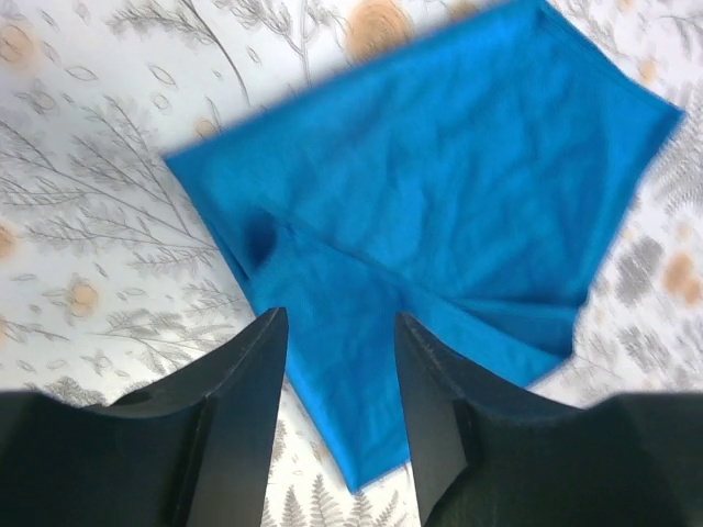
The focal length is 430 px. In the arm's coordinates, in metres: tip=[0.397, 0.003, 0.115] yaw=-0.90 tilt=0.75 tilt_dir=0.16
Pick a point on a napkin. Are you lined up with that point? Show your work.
Napkin: pixel (439, 198)
Spot straight below the gripper: (272, 265)
Gap right in the image ≈ 0.107 m
Gap up in the image ≈ 0.031 m
Image right, in the arm's axes = (cos(yaw), sin(yaw)) = (cos(-0.90), sin(-0.90)) = (0.622, -0.783)
Image up, in the arm's axes = (-sin(yaw), cos(yaw)) = (0.783, 0.622)
Move = gap right × image right + gap up × image up = 0.107 × (0.622, -0.783) + 0.031 × (0.783, 0.622) = (0.091, -0.064) m
New position = tip + move = (0.397, 0.003) + (0.091, -0.064) = (0.488, -0.061) m
Distance to move = √(0.091² + (-0.064)²) = 0.111 m
Lined up (within 0.02 m)? 0.111 ≥ 0.02, so no
